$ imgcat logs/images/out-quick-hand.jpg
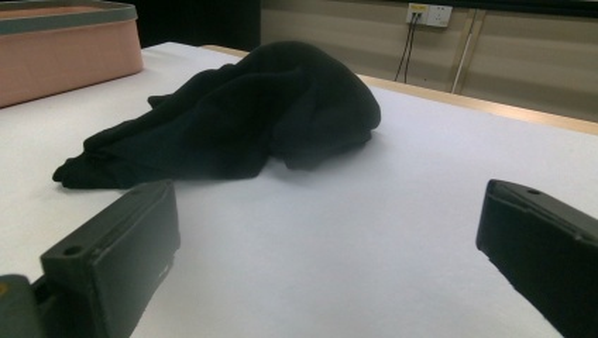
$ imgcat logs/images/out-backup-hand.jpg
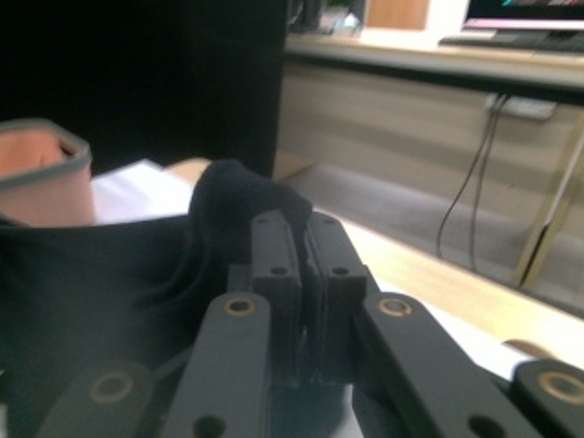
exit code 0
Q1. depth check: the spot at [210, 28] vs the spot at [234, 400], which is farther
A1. The spot at [210, 28] sits farther back.

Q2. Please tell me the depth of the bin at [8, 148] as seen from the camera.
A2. About 19.3 inches.

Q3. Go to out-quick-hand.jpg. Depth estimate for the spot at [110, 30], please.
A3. Maybe 16.0 inches.

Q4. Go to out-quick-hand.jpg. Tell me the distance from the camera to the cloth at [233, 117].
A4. It's roughly 10.0 inches from the lens.

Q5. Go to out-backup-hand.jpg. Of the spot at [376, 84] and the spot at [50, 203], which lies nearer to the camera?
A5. The spot at [50, 203] is in front.

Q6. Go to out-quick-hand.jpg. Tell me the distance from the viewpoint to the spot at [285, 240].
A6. 7.9 inches.

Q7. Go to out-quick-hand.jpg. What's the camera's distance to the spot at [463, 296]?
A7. Somewhere near 6.6 inches.

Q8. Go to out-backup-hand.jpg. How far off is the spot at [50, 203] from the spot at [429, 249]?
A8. approx 58.4 inches

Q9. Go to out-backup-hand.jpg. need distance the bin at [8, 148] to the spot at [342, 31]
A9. About 54.5 inches apart.

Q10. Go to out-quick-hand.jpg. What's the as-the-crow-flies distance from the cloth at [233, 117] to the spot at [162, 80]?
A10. The distance is about 9.8 inches.

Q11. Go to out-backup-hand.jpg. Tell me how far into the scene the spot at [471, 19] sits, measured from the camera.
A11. 60.0 inches from the camera.

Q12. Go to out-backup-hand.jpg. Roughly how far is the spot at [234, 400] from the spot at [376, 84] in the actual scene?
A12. Best guess: 59.5 inches.

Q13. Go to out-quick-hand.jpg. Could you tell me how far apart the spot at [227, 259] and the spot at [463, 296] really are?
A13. About 5.4 inches.

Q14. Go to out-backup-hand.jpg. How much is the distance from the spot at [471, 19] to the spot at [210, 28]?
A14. The distance is about 38.1 inches.

